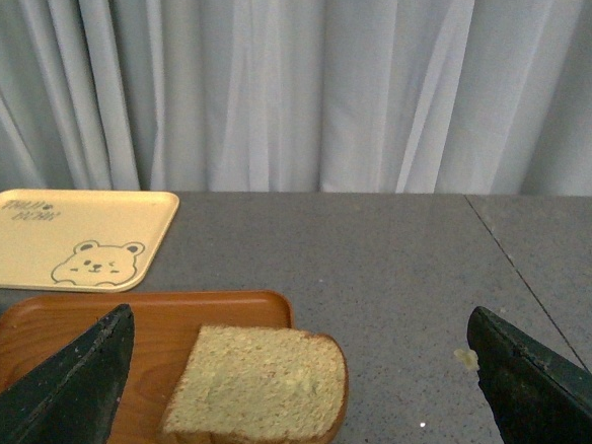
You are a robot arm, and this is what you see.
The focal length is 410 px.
Q: What is the forward (approach-axis) distance from the jaw tips to the wooden tray at pixel (41, 323)? No need to be exact. Answer in a sentence.
A: It's 242mm.
Q: I'm teleoperating. How do I nudge the gripper in its own frame to get to the slice at pixel (260, 391)? No need to be exact. Tell me briefly.
A: 15mm left, 210mm down and 140mm forward in the gripper frame.
Q: is the wooden tray at pixel (41, 323) on the gripper's right side
Write 1 for yes and 0 for no.
A: 0
Q: In the picture from the camera on the wrist, what's the up/down difference between the wooden tray at pixel (41, 323) and the gripper's direction line? No need to be exact. Tell me briefly.
A: Should be 235mm down.
